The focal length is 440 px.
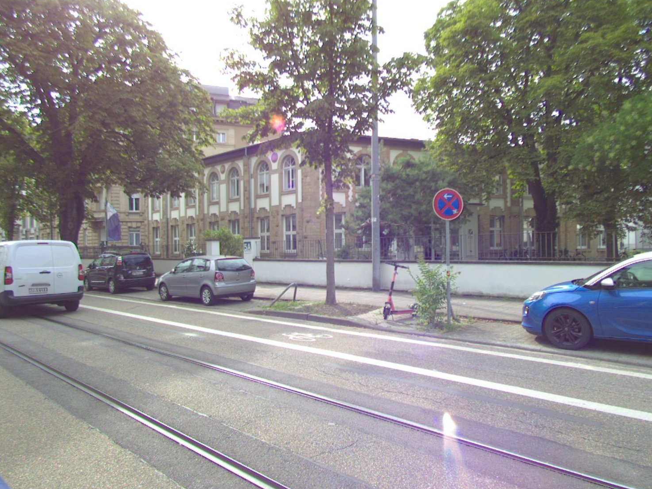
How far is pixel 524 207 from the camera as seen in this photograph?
30.8 m

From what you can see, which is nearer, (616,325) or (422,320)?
(616,325)

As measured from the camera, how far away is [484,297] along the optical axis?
12312 millimetres

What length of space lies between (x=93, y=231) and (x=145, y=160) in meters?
26.9

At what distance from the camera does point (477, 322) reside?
354 inches

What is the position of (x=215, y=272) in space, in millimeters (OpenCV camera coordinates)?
(-3214, 808, 12872)

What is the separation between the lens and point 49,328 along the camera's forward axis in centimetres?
904

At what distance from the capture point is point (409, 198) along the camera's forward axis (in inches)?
793

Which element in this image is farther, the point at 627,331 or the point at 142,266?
the point at 142,266

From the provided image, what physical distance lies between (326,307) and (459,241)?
18000 mm

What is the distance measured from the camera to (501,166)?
1937 cm

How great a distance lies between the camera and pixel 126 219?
46.7m

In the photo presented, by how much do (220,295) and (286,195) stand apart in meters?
14.7

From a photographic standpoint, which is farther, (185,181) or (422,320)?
(185,181)

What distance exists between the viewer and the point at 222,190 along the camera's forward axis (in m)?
31.2

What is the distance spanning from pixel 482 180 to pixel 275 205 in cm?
1266

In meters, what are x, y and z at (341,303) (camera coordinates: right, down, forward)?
(0.42, 1.53, 11.75)

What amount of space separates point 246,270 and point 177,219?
24.0 m

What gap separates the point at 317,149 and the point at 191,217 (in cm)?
2513

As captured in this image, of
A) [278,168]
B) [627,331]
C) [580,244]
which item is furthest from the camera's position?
[580,244]

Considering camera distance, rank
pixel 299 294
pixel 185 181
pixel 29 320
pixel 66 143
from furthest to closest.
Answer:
pixel 66 143
pixel 185 181
pixel 299 294
pixel 29 320

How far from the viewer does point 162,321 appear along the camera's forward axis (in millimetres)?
9856

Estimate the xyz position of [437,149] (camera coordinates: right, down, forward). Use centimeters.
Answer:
(517, -426, 2046)
